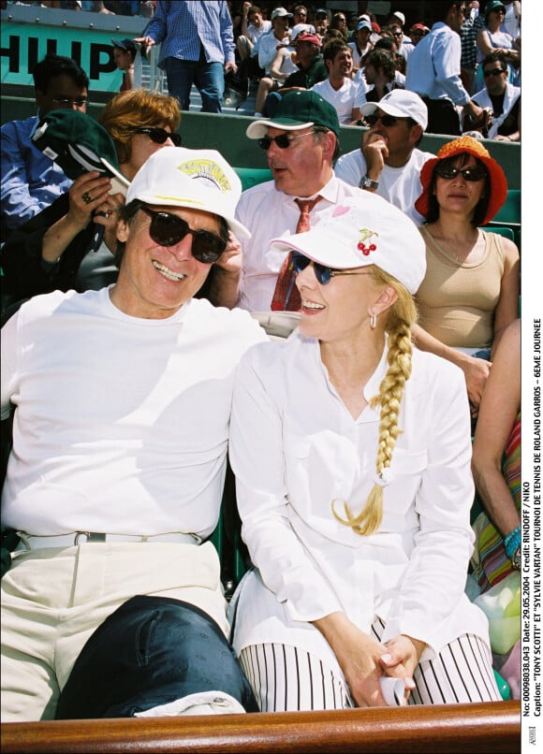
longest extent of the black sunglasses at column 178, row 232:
0.16 metres
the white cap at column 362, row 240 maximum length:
0.27 metres
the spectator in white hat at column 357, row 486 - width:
0.42 metres
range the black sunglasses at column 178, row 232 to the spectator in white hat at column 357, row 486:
0.54 metres
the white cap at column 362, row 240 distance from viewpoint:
2.13 metres
